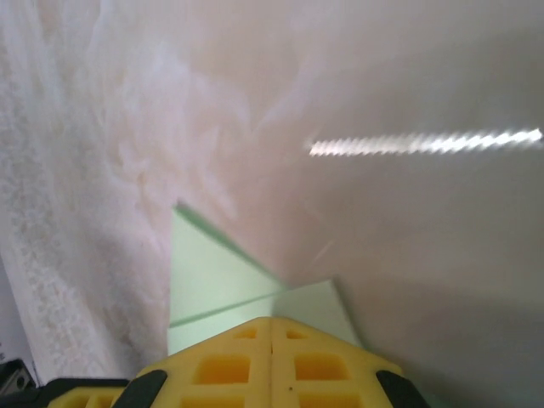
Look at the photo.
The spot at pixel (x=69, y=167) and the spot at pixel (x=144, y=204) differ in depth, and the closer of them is the spot at pixel (x=144, y=204).
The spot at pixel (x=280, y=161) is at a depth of 77 millimetres.
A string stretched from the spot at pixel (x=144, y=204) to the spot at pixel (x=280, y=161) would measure 73 millimetres.
